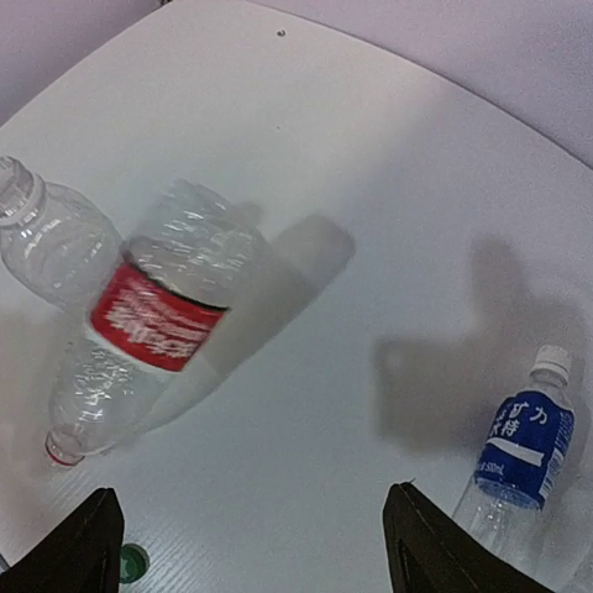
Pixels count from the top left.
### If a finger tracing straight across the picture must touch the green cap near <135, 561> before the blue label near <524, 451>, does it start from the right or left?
left

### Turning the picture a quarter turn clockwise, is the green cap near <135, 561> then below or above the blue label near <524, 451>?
above

